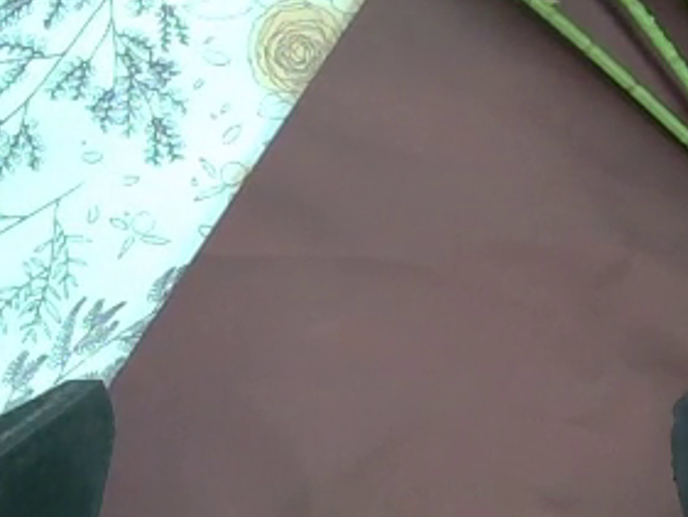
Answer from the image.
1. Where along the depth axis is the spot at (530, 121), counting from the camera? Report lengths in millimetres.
approx. 357 millimetres
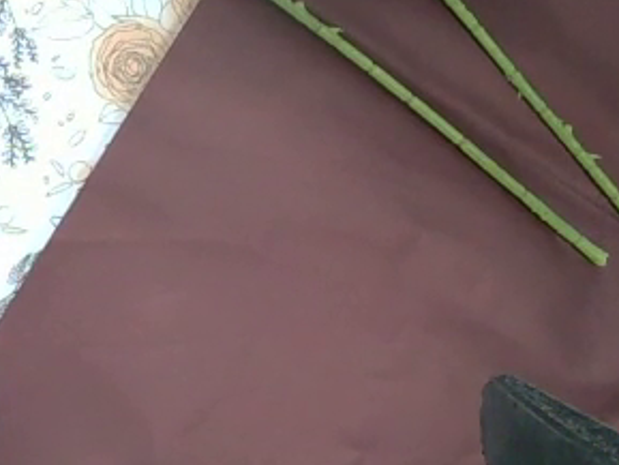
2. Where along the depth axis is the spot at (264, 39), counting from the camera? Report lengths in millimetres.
approx. 368 millimetres
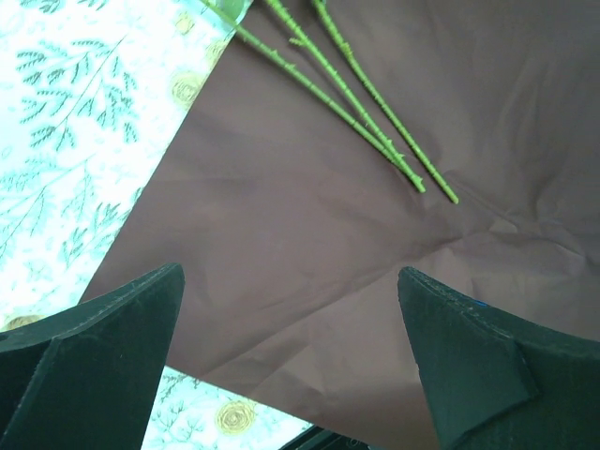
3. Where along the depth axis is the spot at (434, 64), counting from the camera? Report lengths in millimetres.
approx. 355 millimetres
